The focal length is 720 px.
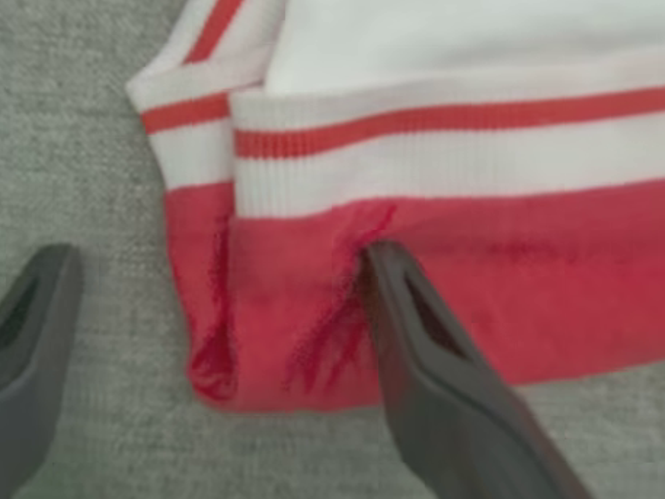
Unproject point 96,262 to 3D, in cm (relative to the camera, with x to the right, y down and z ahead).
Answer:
(-3.3, 0.2, 9.5)

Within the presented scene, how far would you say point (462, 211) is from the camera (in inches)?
4.12

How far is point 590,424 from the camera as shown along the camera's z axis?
0.365 feet

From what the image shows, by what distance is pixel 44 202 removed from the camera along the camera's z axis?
0.307ft

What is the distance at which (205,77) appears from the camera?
0.322ft

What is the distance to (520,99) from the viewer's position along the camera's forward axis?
4.25 inches

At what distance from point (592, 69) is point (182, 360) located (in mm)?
73

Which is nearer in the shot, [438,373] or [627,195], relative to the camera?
[438,373]

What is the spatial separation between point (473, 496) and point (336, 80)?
0.056 m

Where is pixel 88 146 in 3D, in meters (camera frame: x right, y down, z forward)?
(-0.034, -0.015, 0.095)

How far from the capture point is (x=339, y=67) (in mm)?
101

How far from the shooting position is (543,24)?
11.0 centimetres

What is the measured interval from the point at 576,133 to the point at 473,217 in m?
0.020

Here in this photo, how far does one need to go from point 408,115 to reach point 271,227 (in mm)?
25

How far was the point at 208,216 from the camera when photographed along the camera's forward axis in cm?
9.8

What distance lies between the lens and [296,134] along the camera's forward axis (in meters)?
0.098

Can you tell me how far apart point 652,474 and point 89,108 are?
0.316 ft

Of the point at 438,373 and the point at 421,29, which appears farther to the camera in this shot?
the point at 421,29

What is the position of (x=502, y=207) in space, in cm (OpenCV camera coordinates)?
(2.3, -0.6, 10.6)
